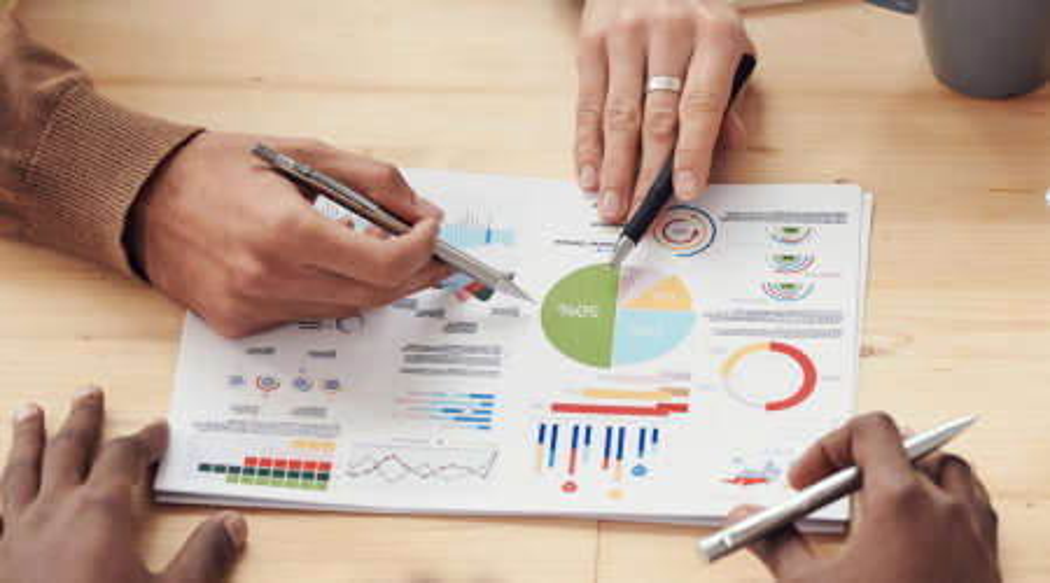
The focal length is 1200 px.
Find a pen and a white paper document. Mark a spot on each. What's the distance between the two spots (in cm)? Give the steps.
Pen: pixel (383, 218), depth ≈ 51.7 cm
White paper document: pixel (549, 367), depth ≈ 51.2 cm
Difference in the image plane ≈ 9.6 cm
Depth difference = 51.7 − 51.2 = 0.5 cm
Total distance = √(difference in the image plane² + depth difference²) = √(9.6² + 0.5²) = 9.6 cm
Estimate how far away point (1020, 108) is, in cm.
55.8
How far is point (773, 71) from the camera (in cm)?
58.5
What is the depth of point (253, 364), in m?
0.525
